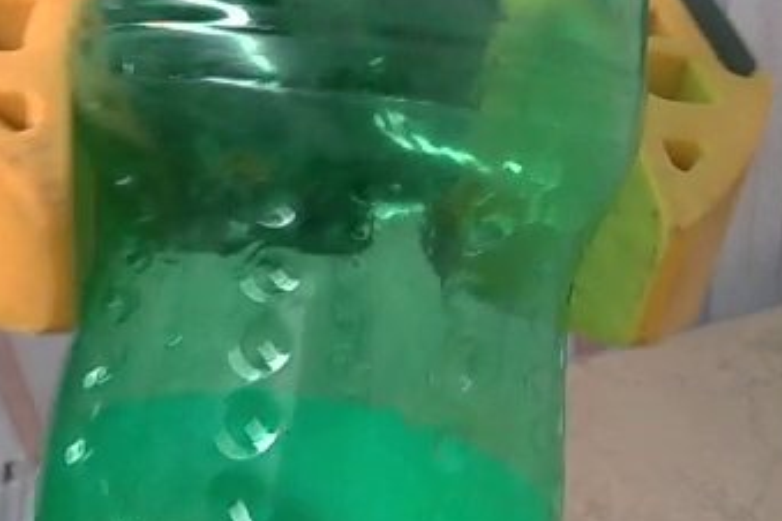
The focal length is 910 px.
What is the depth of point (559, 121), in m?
0.08
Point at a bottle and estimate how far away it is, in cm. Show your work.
Position in the image: (317, 452)
Edge pixels: (79, 306), (566, 355)
Size in the image = √((566 - 79)² + (355 - 306)²) = 489 px
Actual size ≈ 4.6 cm
Depth = focal length · actual size / size in the image = 910 · 4.6 / 489 = 8.6 cm
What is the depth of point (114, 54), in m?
0.08
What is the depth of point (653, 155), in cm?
9.7
